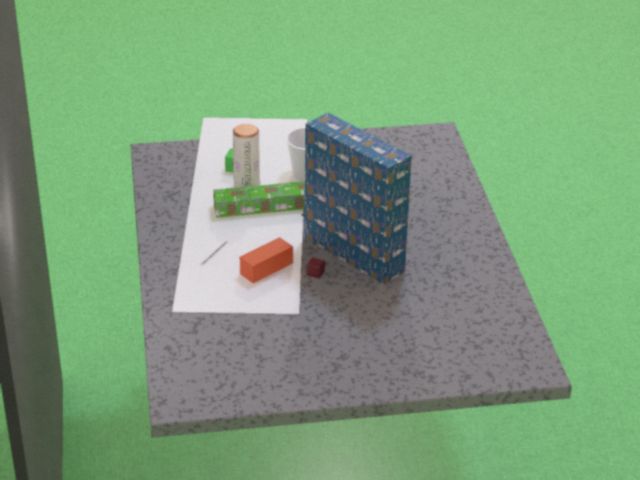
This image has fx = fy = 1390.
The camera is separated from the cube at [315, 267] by 2.54 metres.
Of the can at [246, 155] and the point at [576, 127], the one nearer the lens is the can at [246, 155].
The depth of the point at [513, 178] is 4.03 metres.
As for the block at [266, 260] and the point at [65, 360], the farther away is the point at [65, 360].
